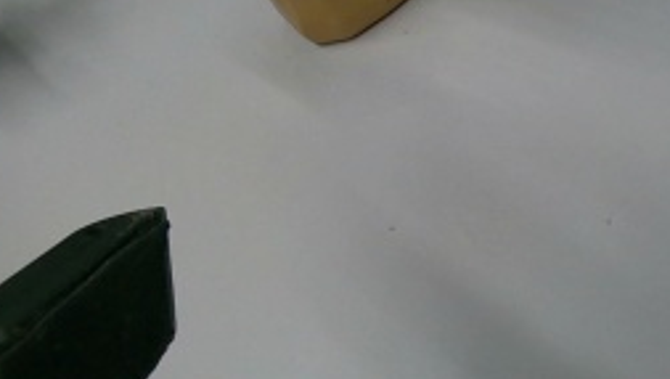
the spot at pixel (459, 210) camera depth (cm) = 21.2
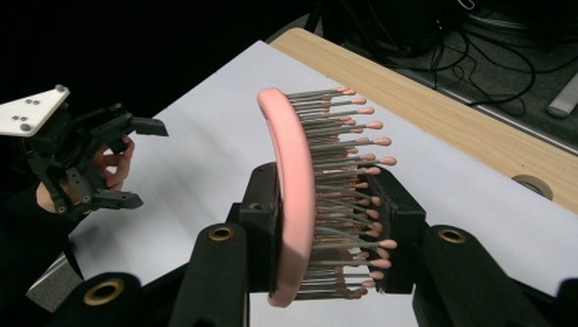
the spot at pixel (405, 87) camera depth (cm) = 52.0
